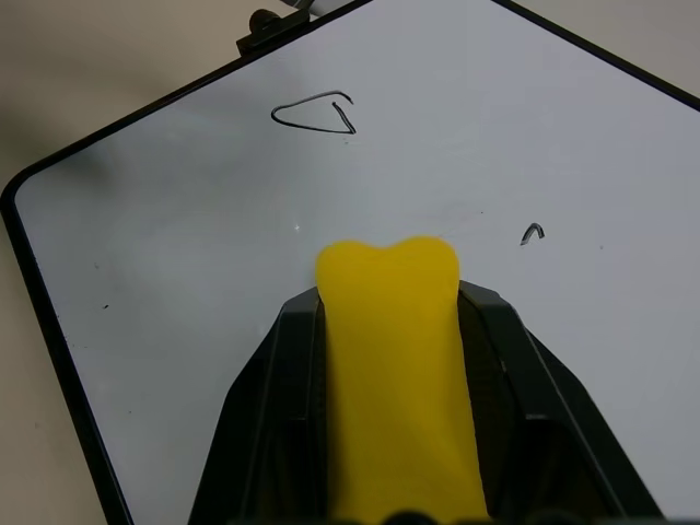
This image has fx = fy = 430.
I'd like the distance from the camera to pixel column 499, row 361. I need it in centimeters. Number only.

6.9

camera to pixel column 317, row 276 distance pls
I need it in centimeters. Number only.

9.6

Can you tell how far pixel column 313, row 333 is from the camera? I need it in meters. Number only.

0.077

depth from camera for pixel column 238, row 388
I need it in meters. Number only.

0.067

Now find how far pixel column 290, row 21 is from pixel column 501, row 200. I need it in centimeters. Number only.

11.7

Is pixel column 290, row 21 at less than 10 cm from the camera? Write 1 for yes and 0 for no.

0

